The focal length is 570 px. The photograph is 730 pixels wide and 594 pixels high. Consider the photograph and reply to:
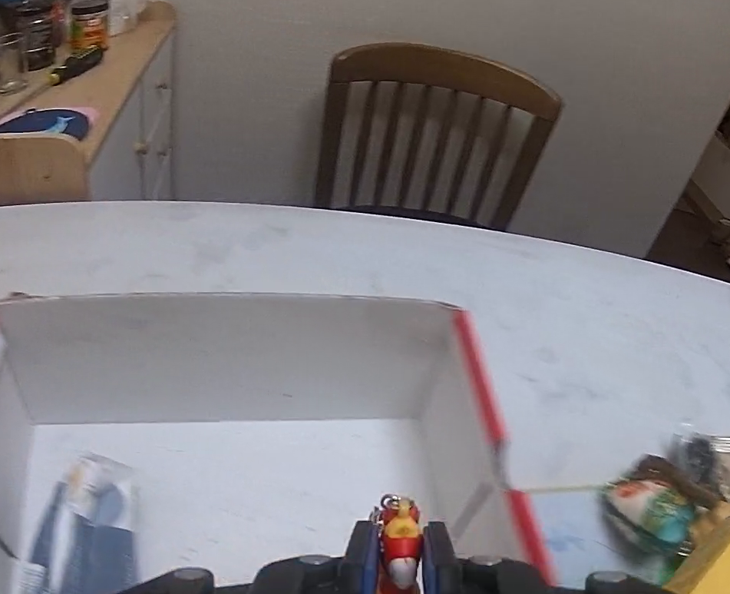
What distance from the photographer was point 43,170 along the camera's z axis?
507 millimetres

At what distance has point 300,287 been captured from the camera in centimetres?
48.1

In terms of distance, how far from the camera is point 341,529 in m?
0.32

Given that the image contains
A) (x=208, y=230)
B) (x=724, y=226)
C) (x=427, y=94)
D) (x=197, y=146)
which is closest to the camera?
(x=208, y=230)

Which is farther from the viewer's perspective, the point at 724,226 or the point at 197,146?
the point at 724,226

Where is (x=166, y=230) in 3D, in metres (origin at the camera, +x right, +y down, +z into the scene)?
(-0.184, -0.066, 0.509)

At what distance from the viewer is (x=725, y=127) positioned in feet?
8.24

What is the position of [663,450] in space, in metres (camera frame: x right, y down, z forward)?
(0.250, 0.121, 0.419)

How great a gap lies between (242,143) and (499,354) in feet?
2.93

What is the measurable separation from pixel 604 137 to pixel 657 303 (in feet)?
2.70

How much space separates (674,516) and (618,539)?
2.03 inches

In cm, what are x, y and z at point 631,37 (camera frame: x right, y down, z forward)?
(56.3, -60.1, 107.7)

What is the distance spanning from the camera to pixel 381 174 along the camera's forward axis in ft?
3.79

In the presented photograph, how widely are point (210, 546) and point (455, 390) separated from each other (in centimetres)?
17.0

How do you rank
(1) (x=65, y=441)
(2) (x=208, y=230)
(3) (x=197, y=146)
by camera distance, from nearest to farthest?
(1) (x=65, y=441) < (2) (x=208, y=230) < (3) (x=197, y=146)

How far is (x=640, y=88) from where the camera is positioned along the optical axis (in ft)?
3.84

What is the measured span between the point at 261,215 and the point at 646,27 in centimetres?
102.3

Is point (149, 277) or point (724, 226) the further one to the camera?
point (724, 226)

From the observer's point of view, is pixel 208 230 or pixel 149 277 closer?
pixel 149 277

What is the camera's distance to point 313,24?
40.49 inches

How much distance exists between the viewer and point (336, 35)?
1.05 meters

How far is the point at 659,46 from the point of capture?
109.1 centimetres

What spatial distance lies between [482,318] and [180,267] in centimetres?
26.5
